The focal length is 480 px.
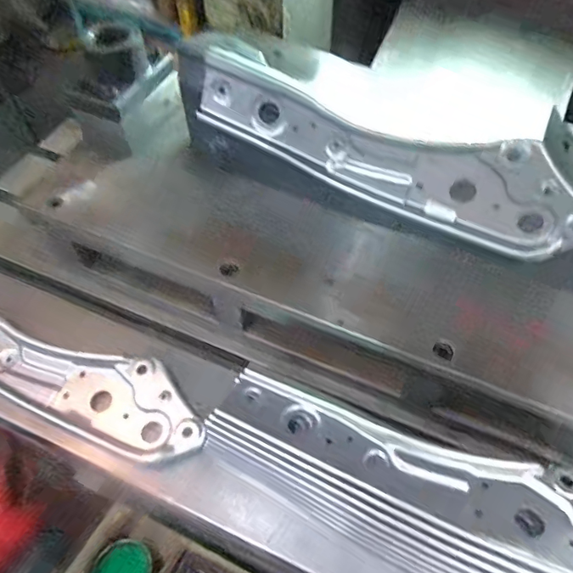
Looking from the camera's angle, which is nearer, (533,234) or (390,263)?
(533,234)

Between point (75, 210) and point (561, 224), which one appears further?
point (75, 210)

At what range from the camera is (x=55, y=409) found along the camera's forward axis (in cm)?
58.2

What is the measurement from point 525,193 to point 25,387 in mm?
628

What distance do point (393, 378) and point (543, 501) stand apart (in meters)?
0.22

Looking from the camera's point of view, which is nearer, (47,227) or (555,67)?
(47,227)

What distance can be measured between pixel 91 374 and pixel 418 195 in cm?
44.3

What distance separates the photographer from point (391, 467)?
0.47 m

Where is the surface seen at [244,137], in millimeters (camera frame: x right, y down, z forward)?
(-48, -174, 575)

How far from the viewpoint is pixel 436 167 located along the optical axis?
499 millimetres

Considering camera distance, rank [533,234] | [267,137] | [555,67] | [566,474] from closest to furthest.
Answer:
[566,474] < [533,234] < [267,137] < [555,67]

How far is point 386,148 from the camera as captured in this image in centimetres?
51.2

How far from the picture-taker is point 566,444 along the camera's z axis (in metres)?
0.51

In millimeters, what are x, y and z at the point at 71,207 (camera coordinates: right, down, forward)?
(-269, -98, 619)

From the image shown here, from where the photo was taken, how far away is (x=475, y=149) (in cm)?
47.2

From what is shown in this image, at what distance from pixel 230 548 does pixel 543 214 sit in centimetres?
57.2

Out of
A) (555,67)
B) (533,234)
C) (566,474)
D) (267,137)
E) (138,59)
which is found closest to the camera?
(566,474)

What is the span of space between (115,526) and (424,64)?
115.3cm

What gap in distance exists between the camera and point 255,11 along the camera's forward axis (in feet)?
3.15

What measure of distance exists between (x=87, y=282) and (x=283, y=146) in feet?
1.18

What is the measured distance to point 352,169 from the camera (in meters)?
0.54

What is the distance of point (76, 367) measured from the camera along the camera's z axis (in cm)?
59.8

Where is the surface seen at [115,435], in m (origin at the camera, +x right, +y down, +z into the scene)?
(-0.200, 0.176, 0.566)
